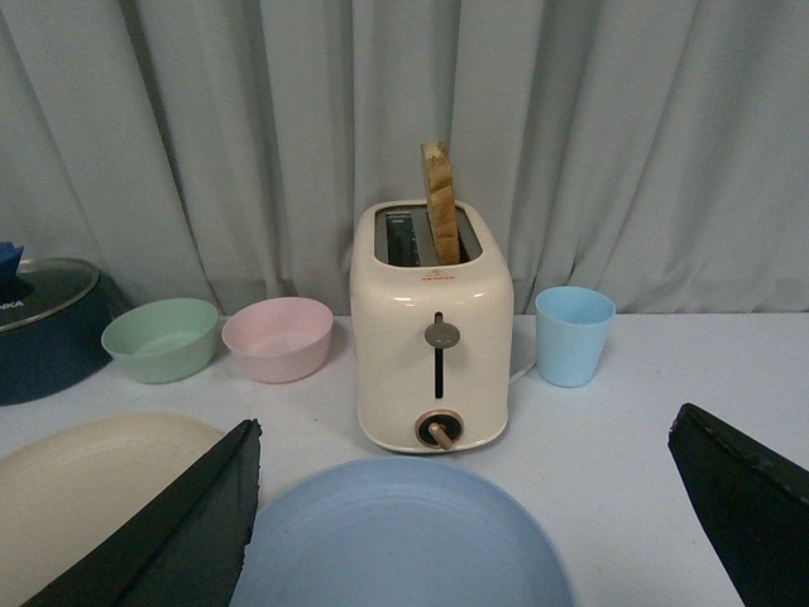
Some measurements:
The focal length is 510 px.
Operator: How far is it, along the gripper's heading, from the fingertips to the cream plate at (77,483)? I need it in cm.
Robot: It's 20.4 cm.
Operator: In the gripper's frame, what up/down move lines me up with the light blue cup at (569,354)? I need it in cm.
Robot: Shift 20.9 cm down.
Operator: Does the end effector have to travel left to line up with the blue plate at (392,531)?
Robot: Yep.
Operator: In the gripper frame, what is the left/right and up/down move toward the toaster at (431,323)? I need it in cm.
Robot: The gripper should go 1.0 cm right and 11.7 cm down.
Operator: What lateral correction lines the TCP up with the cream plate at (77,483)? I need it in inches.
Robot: Probably 10.8 in left.
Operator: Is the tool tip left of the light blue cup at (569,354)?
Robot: Yep.
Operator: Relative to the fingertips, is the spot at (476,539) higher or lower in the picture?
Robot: The spot at (476,539) is lower in the picture.
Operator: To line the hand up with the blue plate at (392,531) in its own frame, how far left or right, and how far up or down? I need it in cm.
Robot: Shift 1.8 cm left and 25.1 cm down.
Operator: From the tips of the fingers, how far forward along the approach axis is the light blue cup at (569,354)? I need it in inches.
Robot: About 12.6 in, forward only.
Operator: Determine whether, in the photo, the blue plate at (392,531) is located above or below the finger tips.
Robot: The blue plate at (392,531) appears below the finger tips in the photo.
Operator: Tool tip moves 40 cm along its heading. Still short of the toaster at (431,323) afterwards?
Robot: Nope.
